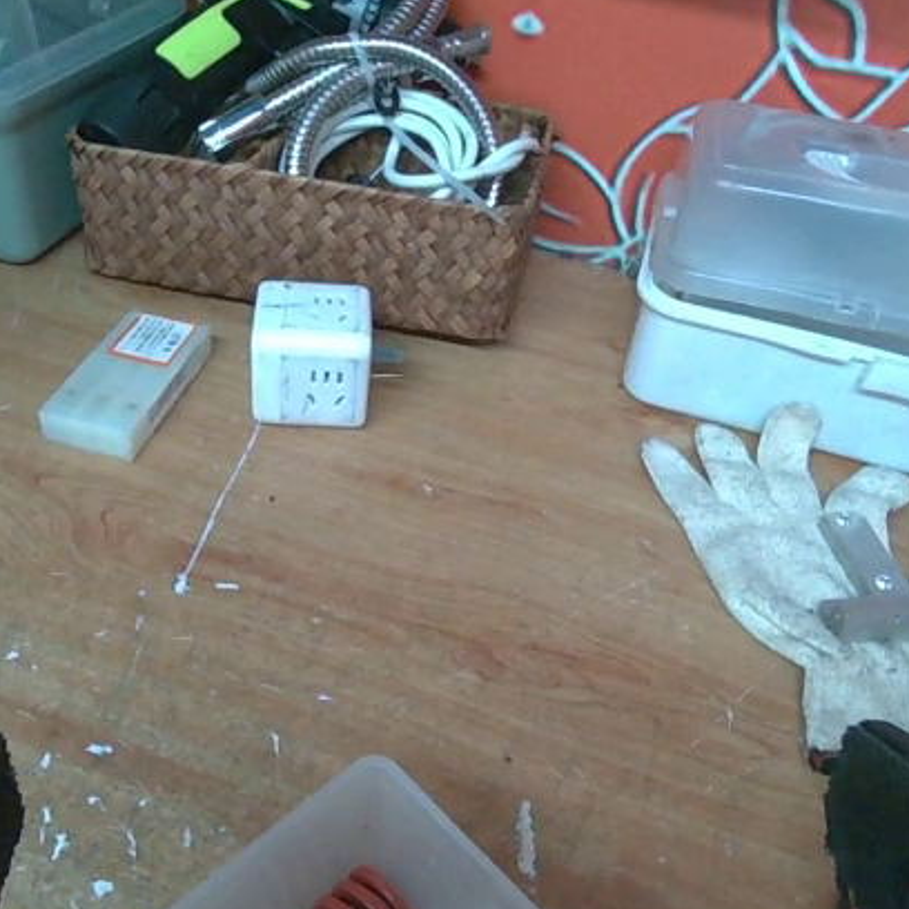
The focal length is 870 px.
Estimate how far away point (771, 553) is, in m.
0.408
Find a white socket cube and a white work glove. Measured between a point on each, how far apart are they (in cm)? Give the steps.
White socket cube: at (310, 326), depth: about 41.5 cm
White work glove: at (749, 517), depth: about 42.6 cm
Gap across the image: about 23.4 cm
Depth gap = 42.6 - 41.5 = 1.1 cm
Total distance = sqrt(gap across the image^2 + depth gap^2) = sqrt(23.4^2 + 1.1^2) = 23.4 cm
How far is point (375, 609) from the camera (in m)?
0.368
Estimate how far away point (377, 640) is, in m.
0.357
